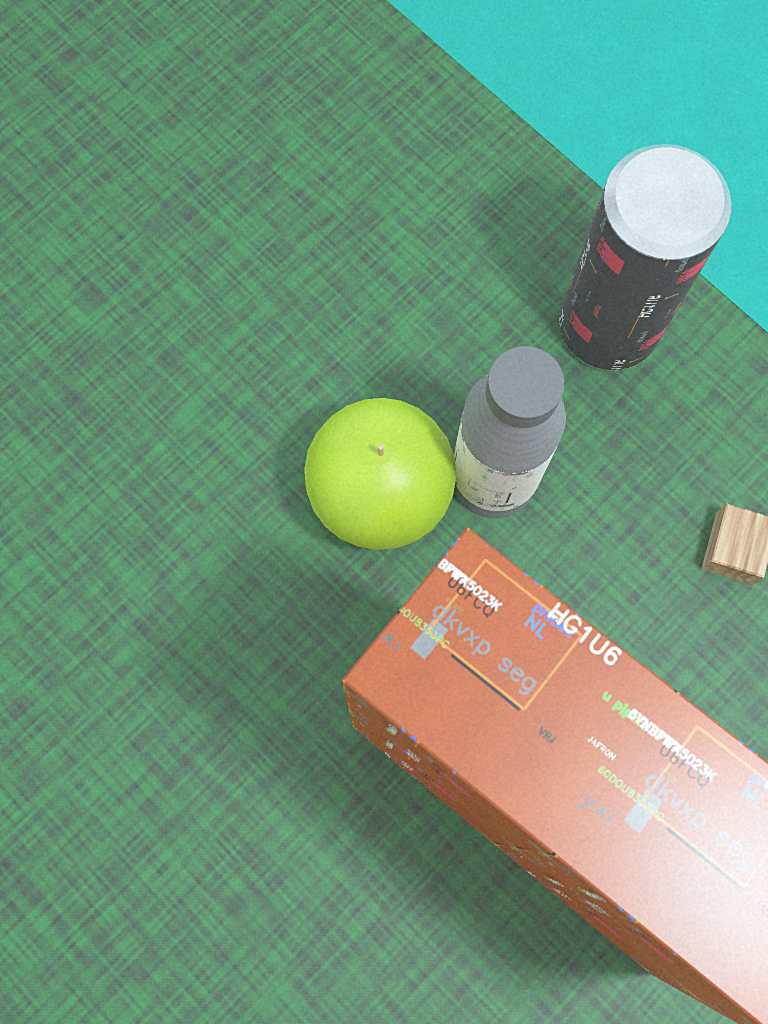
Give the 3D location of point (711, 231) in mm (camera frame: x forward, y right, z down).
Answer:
(488, 134, -115)

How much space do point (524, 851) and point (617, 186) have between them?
0.27 meters

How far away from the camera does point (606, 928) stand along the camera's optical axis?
19.18 inches

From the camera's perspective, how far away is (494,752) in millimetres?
370

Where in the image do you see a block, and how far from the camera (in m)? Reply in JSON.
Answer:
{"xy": [738, 545], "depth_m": 0.573}

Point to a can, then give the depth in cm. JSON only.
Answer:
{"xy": [642, 254], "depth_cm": 49.1}

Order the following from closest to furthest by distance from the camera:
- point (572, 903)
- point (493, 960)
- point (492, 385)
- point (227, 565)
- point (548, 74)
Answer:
point (492, 385)
point (572, 903)
point (493, 960)
point (227, 565)
point (548, 74)

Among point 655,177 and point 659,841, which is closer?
point 659,841

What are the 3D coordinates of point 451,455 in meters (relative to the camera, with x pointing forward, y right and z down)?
(0.555, 0.031, -0.026)

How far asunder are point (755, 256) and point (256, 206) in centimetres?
98.2

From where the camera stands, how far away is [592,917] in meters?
0.49

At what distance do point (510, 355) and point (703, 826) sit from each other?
0.20 metres

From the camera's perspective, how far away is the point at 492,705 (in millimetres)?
374

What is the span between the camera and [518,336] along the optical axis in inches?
24.41

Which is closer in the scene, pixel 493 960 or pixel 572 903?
pixel 572 903

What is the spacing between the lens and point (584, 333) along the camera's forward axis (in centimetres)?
58.5

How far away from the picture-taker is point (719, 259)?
1454 millimetres

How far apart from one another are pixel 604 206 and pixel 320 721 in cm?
26.9

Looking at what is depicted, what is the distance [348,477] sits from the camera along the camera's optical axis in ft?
1.75
